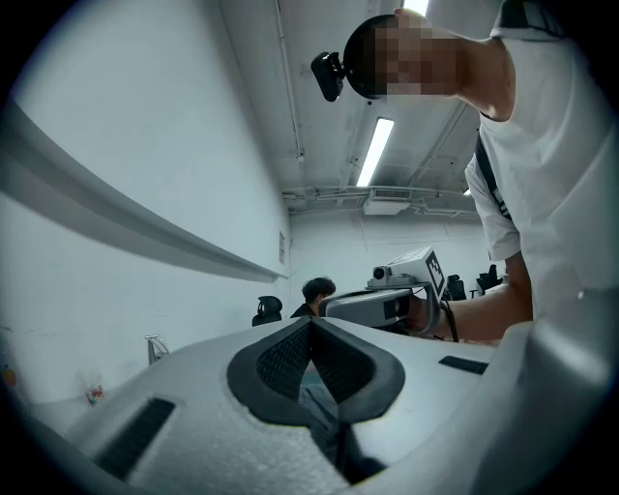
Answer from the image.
Using depth, how far is point [334, 140] from point [277, 217]?
A. 1.05 meters B. 1.52 meters
=> B
Which is nearest the camera out of point [334, 140] and point [201, 247]?
A. point [334, 140] B. point [201, 247]
=> B
For point [349, 183] and point [277, 217], which is farther from the camera?
A. point [349, 183] B. point [277, 217]
=> A
Who's farther from the camera here, point [221, 238] or point [377, 226]?
A. point [377, 226] B. point [221, 238]
=> A
What distance separates point [356, 276] from the camera?
A. 3.00 meters B. 2.10 meters
=> A
